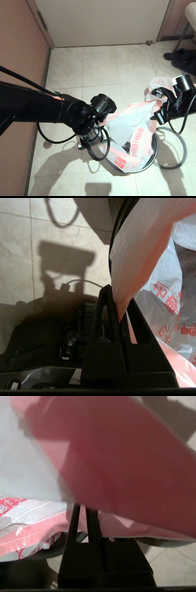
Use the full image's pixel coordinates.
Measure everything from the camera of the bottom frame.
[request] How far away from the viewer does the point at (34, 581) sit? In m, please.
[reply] 0.581 metres
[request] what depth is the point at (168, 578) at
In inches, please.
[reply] 20.9 inches
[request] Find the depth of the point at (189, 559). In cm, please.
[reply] 49.3 centimetres
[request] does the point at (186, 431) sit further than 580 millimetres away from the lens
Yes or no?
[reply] no
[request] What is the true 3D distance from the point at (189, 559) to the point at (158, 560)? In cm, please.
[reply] 7.8 centimetres
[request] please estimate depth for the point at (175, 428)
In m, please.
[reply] 0.384 metres
